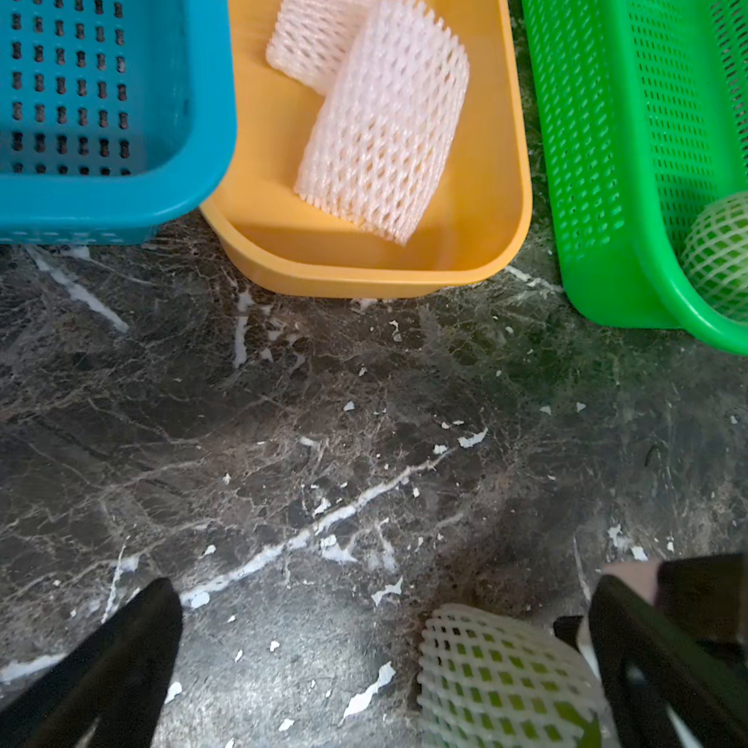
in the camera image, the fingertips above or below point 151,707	above
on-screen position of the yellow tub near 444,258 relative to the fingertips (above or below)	above
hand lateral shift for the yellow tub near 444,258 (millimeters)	right 39
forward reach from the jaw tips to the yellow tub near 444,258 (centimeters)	19.6
